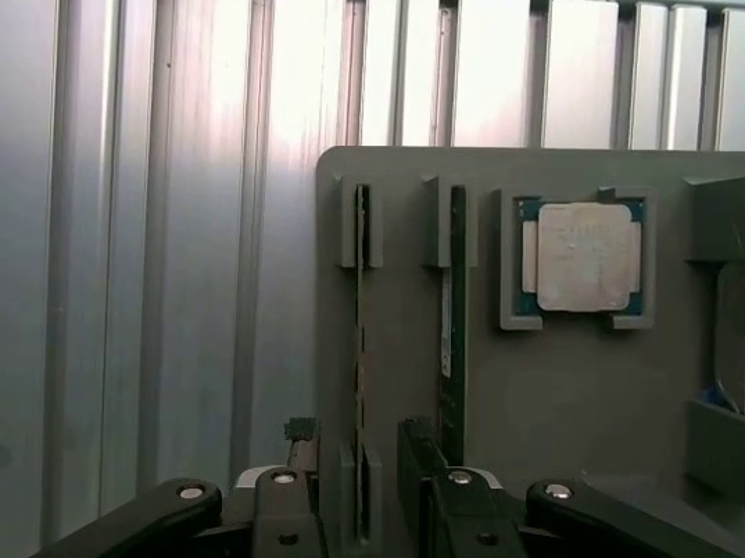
Looking through the camera, the square silver processor is about 217 millimeters away.
To fit around the square silver processor, the fingers should spread 49 millimeters.
